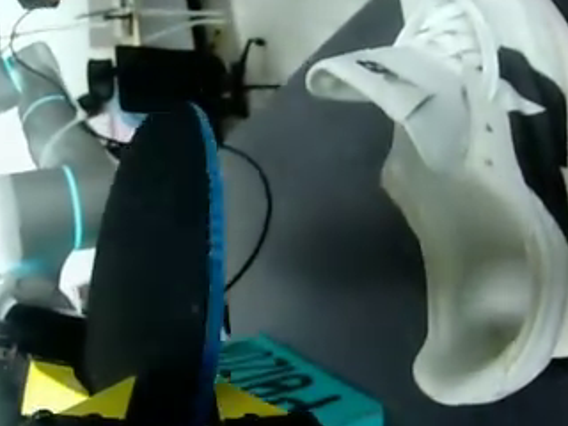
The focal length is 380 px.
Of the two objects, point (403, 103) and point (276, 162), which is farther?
point (276, 162)

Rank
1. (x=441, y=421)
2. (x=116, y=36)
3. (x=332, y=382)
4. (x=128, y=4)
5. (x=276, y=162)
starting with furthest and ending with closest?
1. (x=116, y=36)
2. (x=128, y=4)
3. (x=276, y=162)
4. (x=332, y=382)
5. (x=441, y=421)

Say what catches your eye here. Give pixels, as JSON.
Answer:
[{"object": "insole", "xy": [160, 263]}, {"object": "shoe", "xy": [494, 157]}]

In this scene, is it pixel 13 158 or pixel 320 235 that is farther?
pixel 13 158

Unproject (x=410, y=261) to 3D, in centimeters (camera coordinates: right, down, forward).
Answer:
(12.1, 4.3, 33.7)

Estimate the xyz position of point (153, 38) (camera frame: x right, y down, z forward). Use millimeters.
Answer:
(-1008, -1503, 2792)

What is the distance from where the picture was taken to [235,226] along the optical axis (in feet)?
2.661

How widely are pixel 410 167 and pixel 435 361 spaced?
0.096m

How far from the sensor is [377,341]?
38.5 cm

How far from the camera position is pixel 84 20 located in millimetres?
2864

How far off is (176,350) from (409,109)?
111 millimetres

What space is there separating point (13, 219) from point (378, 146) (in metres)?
0.369

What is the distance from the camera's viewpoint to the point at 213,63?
2.093 metres

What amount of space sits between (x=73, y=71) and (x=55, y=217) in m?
3.265

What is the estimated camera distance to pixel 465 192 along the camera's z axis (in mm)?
162

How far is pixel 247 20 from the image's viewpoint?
7.891 feet

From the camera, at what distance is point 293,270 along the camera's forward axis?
56.8cm

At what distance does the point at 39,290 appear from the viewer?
0.895ft
